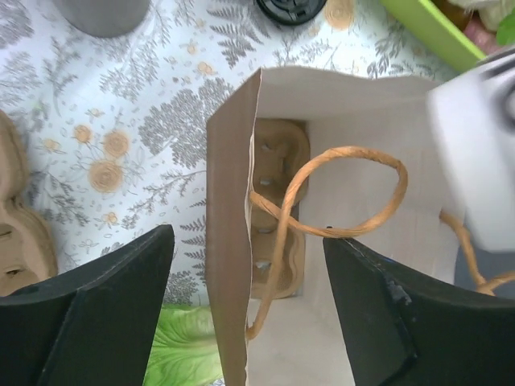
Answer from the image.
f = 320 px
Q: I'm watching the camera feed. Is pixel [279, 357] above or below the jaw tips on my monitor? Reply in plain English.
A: In the frame, pixel [279, 357] is below the jaw tips.
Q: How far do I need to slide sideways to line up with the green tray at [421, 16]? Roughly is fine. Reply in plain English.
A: Should be 20 cm to the right.
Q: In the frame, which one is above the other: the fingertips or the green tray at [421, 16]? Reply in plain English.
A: The green tray at [421, 16] appears above the fingertips in the frame.
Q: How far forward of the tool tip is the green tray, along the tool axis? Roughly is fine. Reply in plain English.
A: Roughly 33 cm ahead of the tips.
